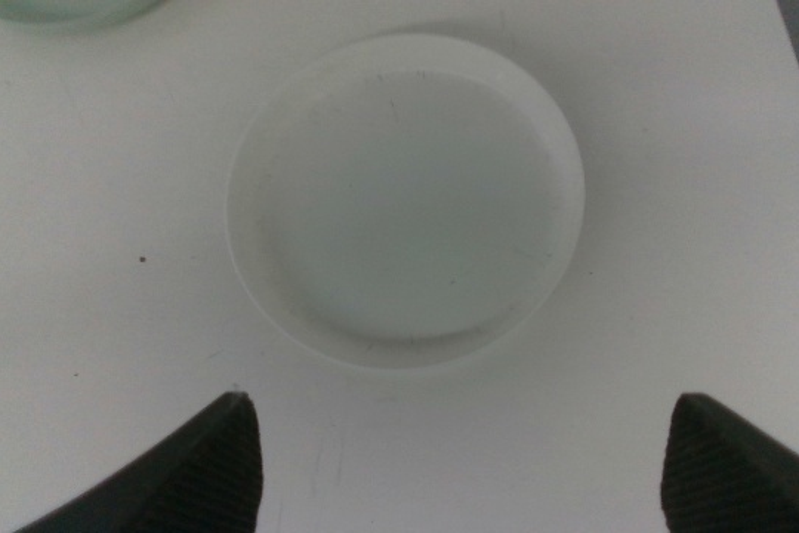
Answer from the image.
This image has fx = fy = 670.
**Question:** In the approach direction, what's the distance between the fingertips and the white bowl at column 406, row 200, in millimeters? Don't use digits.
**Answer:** two hundred fifty-nine millimetres

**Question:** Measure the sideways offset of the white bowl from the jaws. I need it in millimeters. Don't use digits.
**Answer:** left eighteen millimetres

